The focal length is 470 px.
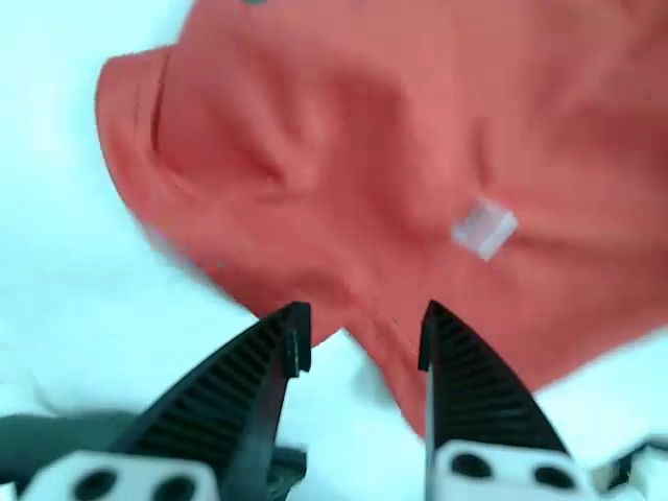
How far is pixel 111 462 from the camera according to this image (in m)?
0.074

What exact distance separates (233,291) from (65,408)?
98 millimetres

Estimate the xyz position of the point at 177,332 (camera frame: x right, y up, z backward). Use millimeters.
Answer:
(-63, -33, -191)

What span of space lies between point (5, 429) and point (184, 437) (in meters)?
0.143

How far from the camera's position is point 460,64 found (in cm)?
15.6

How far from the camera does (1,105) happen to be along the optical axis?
0.492 feet

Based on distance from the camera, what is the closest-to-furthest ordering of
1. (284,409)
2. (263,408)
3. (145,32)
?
(263,408) < (145,32) < (284,409)

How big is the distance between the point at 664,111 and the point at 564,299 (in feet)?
0.254

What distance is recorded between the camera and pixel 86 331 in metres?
0.189

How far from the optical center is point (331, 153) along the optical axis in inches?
6.66

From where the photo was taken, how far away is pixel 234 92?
153mm

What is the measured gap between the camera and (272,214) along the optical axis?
0.176 meters

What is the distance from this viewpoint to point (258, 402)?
94 mm

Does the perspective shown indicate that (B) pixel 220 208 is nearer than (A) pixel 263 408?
No

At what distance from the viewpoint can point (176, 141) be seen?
6.35 inches

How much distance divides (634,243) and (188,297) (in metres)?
0.173

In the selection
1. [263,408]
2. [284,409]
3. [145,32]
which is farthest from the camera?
[284,409]

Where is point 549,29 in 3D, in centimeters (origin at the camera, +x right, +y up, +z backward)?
(6.9, 7.1, -15.1)

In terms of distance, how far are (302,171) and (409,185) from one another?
0.128 ft

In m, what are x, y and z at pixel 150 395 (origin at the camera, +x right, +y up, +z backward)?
(-0.079, -0.062, -0.206)

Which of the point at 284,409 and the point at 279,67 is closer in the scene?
the point at 279,67

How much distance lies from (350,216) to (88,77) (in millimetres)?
98

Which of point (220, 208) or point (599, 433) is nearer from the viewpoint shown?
point (220, 208)
